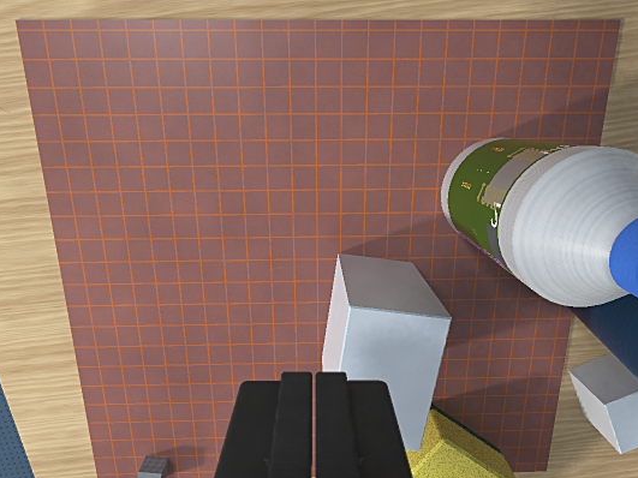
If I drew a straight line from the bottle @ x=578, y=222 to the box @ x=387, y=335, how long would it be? 9.6 centimeters
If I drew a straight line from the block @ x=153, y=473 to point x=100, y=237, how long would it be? 17.3 centimeters
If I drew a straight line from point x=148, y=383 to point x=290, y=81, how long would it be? 22.7 centimeters
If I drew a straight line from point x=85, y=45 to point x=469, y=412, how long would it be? 34.9 centimeters
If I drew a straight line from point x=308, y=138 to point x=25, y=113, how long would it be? 16.8 centimeters
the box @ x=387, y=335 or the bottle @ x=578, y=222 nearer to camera the bottle
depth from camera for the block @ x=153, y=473 31.6 centimeters
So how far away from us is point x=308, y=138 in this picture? 27.4 centimeters
